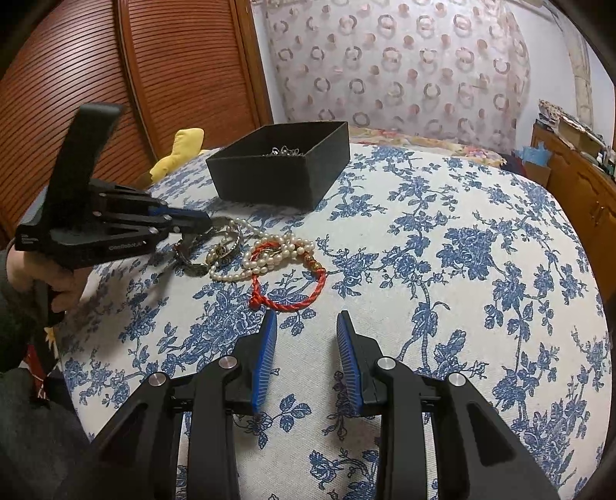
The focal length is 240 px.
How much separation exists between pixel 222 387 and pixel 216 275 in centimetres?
13.1

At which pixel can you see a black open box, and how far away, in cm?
[285,180], 21.1 cm

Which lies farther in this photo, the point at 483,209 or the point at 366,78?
the point at 366,78

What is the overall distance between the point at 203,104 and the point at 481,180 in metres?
1.170

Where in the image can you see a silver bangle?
[227, 246]

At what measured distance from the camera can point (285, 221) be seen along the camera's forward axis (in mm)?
219

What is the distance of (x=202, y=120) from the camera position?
0.922m

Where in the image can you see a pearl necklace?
(270, 250)

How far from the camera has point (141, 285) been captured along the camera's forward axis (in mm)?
191

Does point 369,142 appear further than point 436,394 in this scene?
Yes

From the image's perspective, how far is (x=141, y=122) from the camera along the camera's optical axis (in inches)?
26.33

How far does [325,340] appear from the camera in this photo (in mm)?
132

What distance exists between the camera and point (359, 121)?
1.855m

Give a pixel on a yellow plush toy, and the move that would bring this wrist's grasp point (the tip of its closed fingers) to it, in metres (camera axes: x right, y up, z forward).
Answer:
(181, 150), offset (-0.397, 0.382, 0.489)

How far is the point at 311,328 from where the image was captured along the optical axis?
0.139 meters

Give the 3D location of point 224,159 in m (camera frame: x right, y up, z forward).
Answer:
(-0.086, 0.104, 0.221)

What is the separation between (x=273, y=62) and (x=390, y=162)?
230.7 cm

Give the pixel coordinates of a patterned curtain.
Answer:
(393, 57)

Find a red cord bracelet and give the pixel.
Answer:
(293, 292)

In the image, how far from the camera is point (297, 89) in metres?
1.834

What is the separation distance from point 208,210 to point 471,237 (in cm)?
27.9

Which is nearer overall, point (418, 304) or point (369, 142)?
point (418, 304)

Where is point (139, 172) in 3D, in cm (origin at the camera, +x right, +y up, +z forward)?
(-68.6, 35.5, 74.9)
